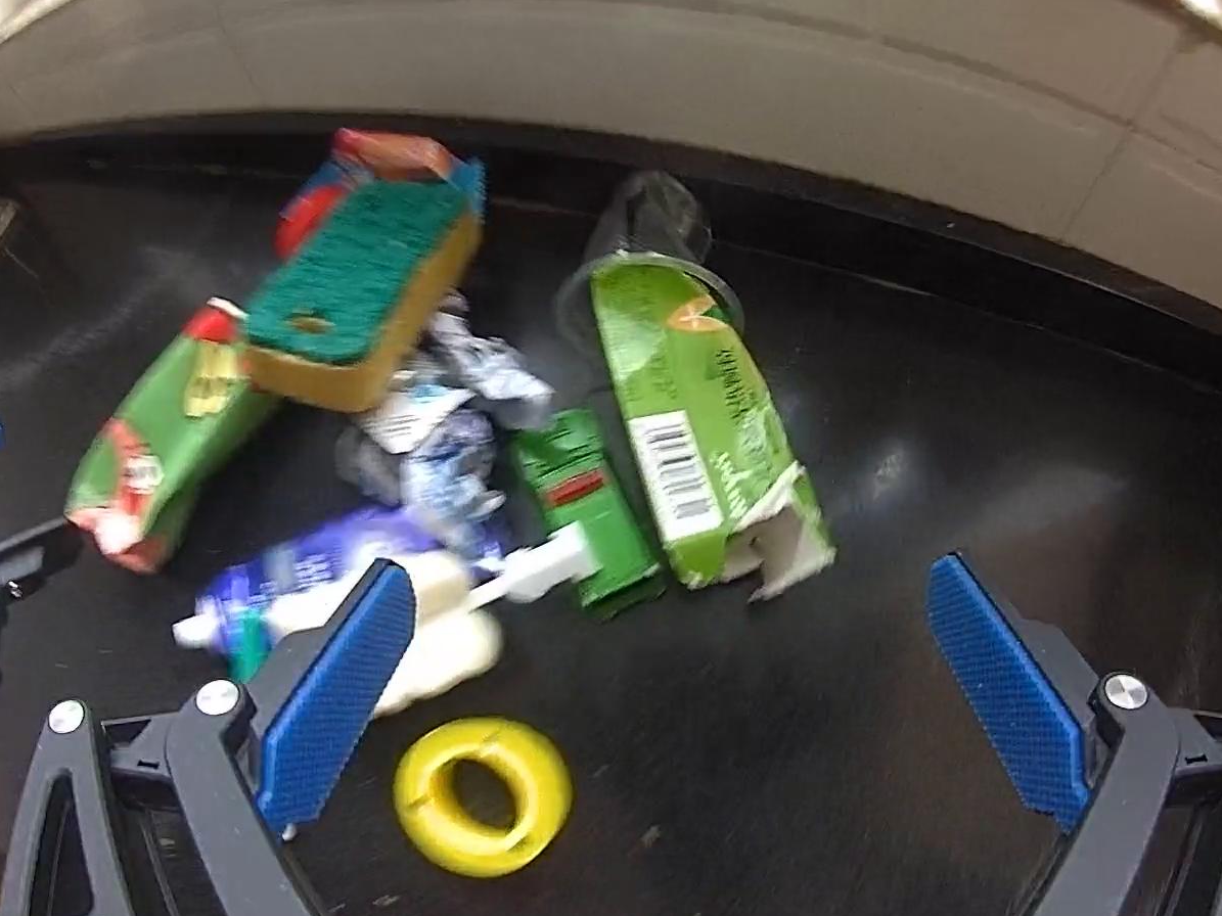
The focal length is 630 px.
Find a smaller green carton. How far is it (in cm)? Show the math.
Position in the image: (583, 517)
Edges: (544, 530), (625, 494)
Size in the image = sqrt((625 - 544)**2 + (530 - 494)**2) = 89 px
Real size ~ 3.0 cm
Distance = focal length * real size / size in the image = 630 * 3.0 / 89 = 21.2 cm
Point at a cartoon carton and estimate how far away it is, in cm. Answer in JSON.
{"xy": [686, 426], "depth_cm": 19.9}
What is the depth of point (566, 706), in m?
0.197
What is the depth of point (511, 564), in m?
0.191
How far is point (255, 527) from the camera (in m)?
0.223
